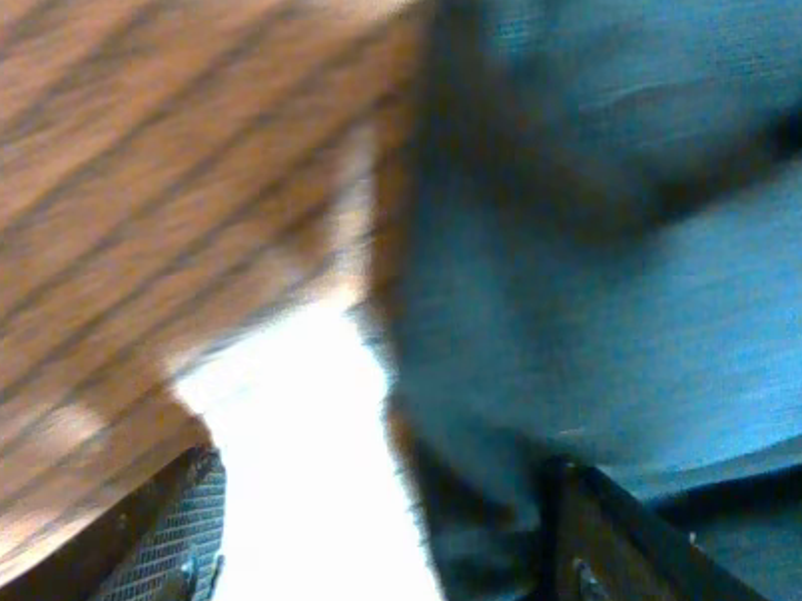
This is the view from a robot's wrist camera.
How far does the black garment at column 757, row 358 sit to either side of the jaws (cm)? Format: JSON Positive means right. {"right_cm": 5.4}
